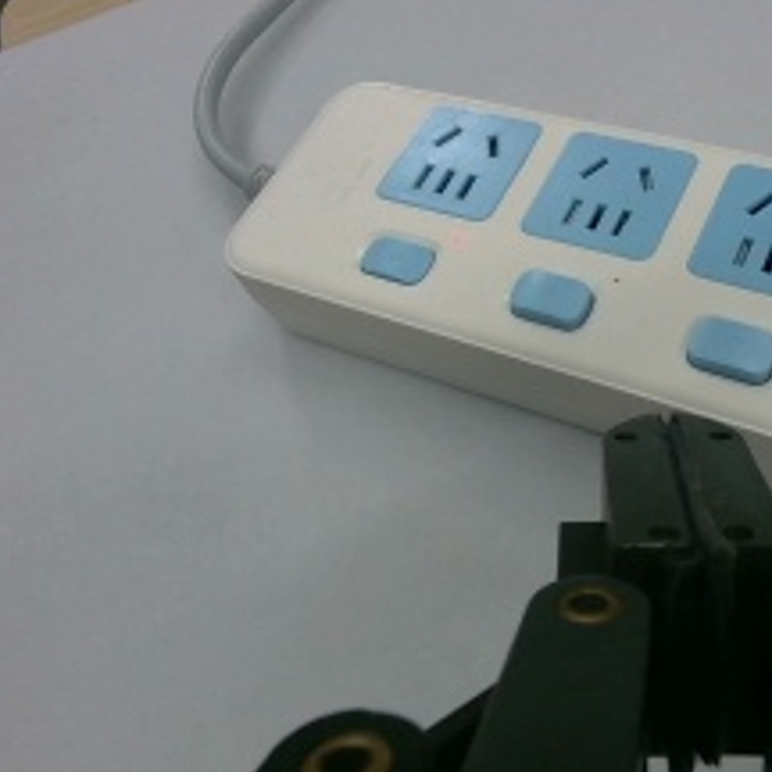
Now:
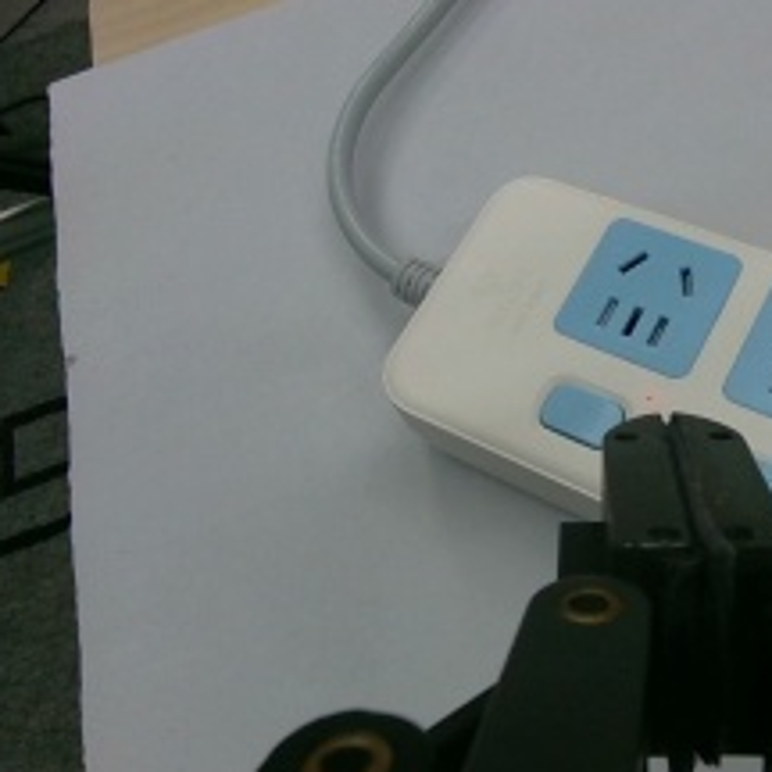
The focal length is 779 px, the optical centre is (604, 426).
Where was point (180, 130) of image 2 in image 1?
[71, 98]
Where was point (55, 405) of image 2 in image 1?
hidden
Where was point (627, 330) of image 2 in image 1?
[439, 189]
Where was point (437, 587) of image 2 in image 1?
[285, 448]
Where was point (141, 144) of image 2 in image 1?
[34, 113]
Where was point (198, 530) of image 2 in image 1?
[67, 424]
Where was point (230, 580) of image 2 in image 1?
[94, 462]
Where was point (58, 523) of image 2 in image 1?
hidden
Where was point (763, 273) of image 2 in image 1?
[560, 133]
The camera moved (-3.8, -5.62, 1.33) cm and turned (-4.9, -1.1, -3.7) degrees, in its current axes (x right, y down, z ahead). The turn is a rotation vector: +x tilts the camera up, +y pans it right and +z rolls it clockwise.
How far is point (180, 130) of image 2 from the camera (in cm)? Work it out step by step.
In image 1: (71, 98)
Lens distortion: small
Without the rotation = (71, 98) rotated by (4.9, 1.1, 3.7) degrees = (96, -14)
Shift in y = -14 - 130 = -144 px
Pixels from centre = -14 - 426 = -440 px
Depth = (focal length * move down - pixels from centre * move ahead) / shift = (779 * (-5.62) - (-440) * 1.33) / (-144) = (-4377.98 - (-585.2)) / (-144) = -3792.78 / (-144) = 26.3 cm
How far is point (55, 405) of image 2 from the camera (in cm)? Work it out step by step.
In image 1: hidden, so can't triangulate
Depth by eye ~ 104.1 cm
